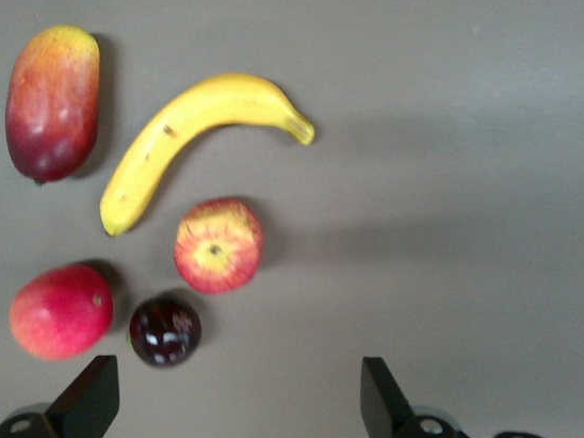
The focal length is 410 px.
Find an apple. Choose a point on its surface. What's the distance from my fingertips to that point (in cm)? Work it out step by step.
Where the fingertips would meet: at (239, 379), depth ≈ 16.4 cm
Apple: at (217, 244), depth ≈ 30.3 cm
Forward = object depth − fingertip depth = 30.3 − 16.4 = 13.9 cm
Right of the fingertips ≈ -2.5 cm
Down from the fingertips ≈ -4.6 cm
Distance = √(forward² + right² + down²) = √(13.9² + (-2.5)² + (-4.6)²) = 14.9 cm
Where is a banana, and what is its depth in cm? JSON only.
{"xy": [230, 98], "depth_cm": 30.7}
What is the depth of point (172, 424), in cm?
40.7
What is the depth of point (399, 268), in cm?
36.2
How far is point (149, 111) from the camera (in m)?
0.347
